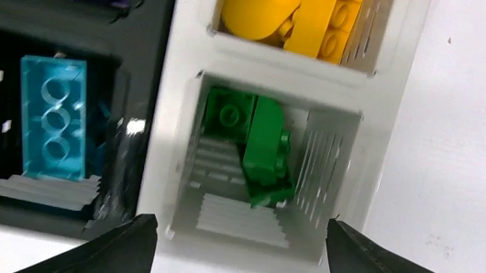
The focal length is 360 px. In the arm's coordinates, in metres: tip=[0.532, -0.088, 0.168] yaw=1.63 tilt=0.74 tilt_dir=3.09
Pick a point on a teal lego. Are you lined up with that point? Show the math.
Teal lego: pixel (54, 117)
Going straight down, the gripper lands at: (231, 183)
Gap right in the image ≈ -0.096 m
Gap up in the image ≈ 0.046 m
Image right, in the arm's axes = (cos(yaw), sin(yaw)) = (cos(1.63), sin(1.63)) = (-0.059, 0.998)
Image up, in the arm's axes = (-sin(yaw), cos(yaw)) = (-0.998, -0.059)
Move = gap right * image right + gap up * image up = -0.096 * (-0.059, 0.998) + 0.046 * (-0.998, -0.059) = (-0.040, -0.099) m
New position = tip + move = (0.532, -0.088) + (-0.040, -0.099) = (0.492, -0.187) m
Length of the move = sqrt((-0.040)^2 + (-0.099)^2) = 0.107 m
Lined up (within 0.02 m)? 0.107 >= 0.02, so no
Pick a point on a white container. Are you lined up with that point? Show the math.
White container: pixel (291, 67)
Going straight down, the gripper lands at: (231, 183)
Gap right in the image ≈ 0.023 m
Gap up in the image ≈ 0.066 m
Image right, in the arm's axes = (cos(yaw), sin(yaw)) = (cos(1.63), sin(1.63)) = (-0.059, 0.998)
Image up, in the arm's axes = (-sin(yaw), cos(yaw)) = (-0.998, -0.059)
Move = gap right * image right + gap up * image up = 0.023 * (-0.059, 0.998) + 0.066 * (-0.998, -0.059) = (-0.067, 0.019) m
New position = tip + move = (0.532, -0.088) + (-0.067, 0.019) = (0.465, -0.069) m
Length of the move = sqrt((-0.067)^2 + 0.019^2) = 0.070 m
Lined up (within 0.02 m)? 0.070 >= 0.02, so no
